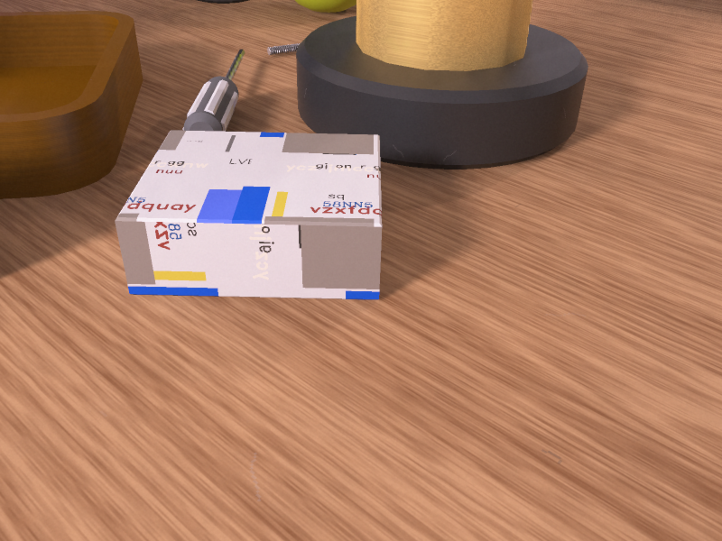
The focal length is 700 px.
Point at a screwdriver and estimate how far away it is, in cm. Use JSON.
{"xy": [215, 102], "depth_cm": 31.6}
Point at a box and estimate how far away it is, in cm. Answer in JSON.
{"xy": [256, 216], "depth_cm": 20.8}
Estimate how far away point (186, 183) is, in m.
0.226
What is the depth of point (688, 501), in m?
0.160
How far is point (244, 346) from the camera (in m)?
0.202
